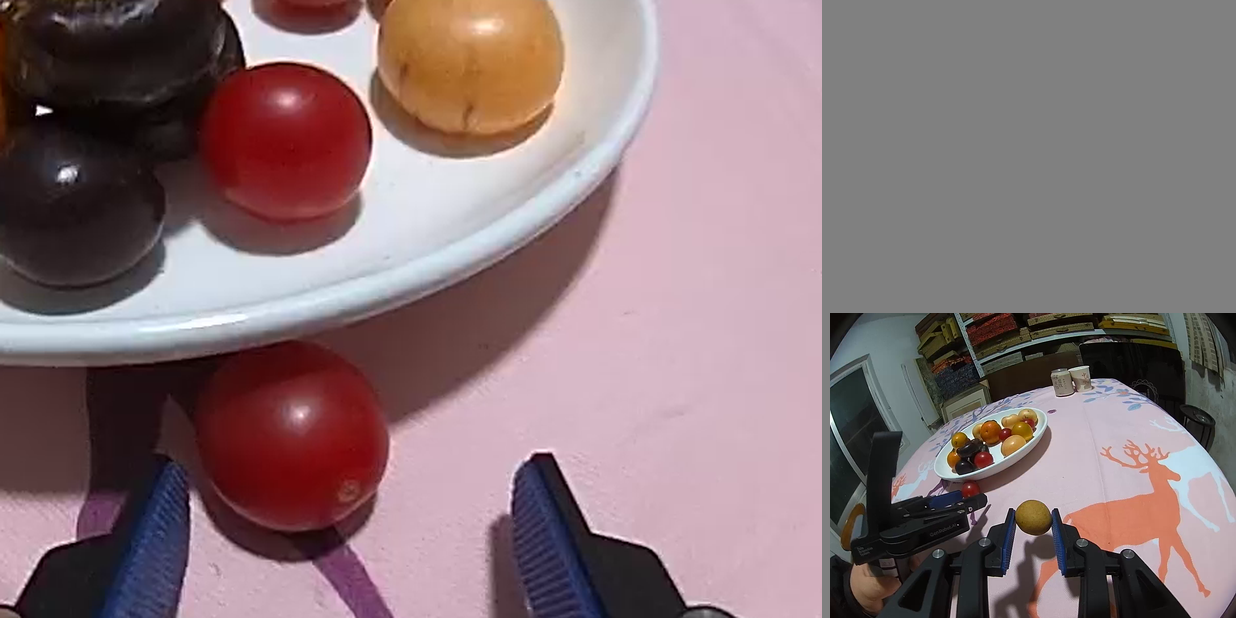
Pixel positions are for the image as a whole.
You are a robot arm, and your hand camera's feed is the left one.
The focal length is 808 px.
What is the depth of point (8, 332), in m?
0.102
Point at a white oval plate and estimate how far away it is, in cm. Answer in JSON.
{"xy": [596, 148], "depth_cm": 13.7}
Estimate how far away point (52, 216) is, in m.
0.127
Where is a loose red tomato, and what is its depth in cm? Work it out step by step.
Pixel: (292, 437)
Endpoints: (198, 460), (384, 418)
Apparent size = √((384 - 198)² + (460 - 418)²) = 191 px
True size ≈ 2.9 cm
Distance = focal length · true size / apparent size = 808 · 2.9 / 191 = 12.3 cm
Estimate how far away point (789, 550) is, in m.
0.128
